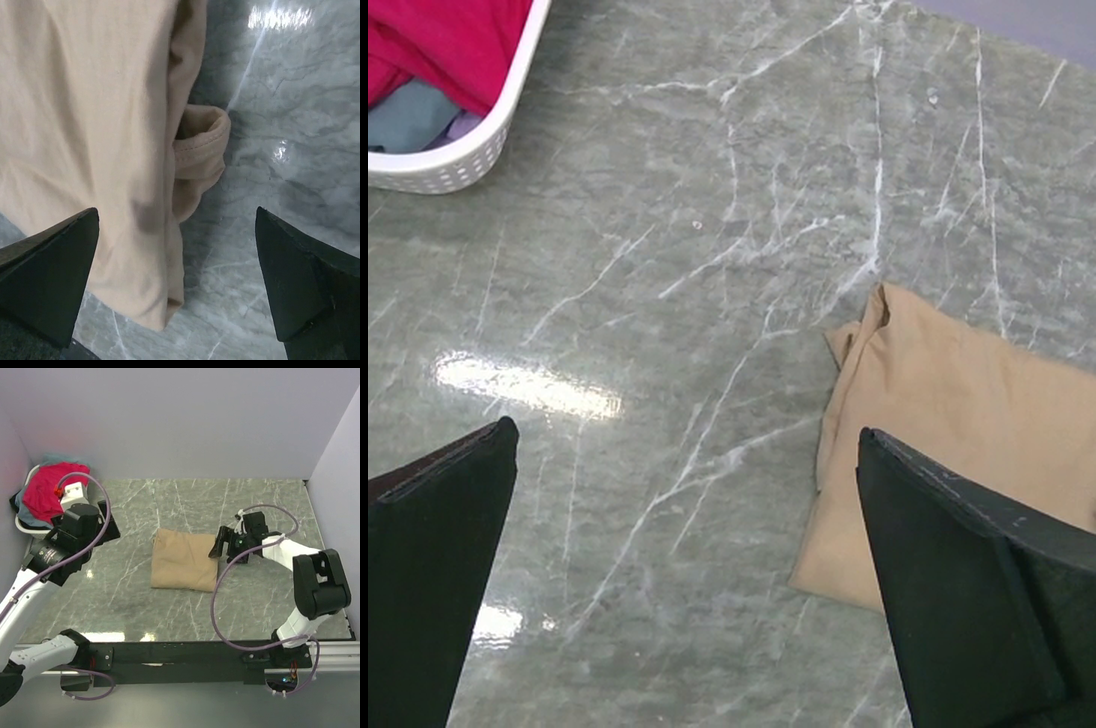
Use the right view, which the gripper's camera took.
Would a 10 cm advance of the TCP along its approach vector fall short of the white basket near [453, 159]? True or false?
True

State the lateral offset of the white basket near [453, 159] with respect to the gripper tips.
Left by 14.8 cm

